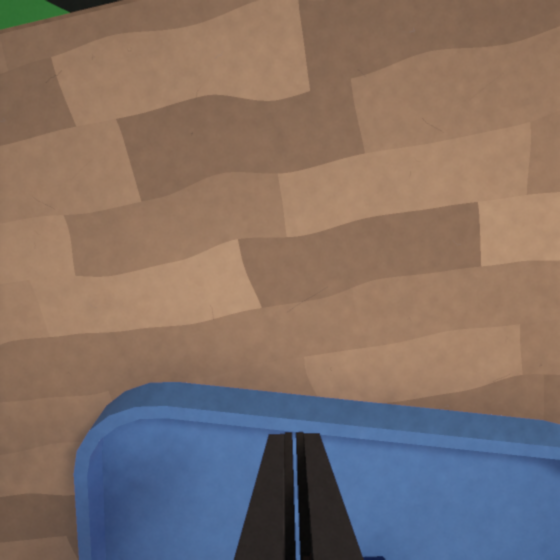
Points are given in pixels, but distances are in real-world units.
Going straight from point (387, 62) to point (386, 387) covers 14.6cm.
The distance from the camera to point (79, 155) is 19.4cm.
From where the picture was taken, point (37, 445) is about 24.4cm away.
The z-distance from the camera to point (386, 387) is 22.5cm.
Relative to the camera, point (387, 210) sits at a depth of 19.7cm.
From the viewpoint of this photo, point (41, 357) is 22.7cm away.
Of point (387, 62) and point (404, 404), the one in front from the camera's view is point (387, 62).
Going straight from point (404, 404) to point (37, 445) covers 19.5cm.
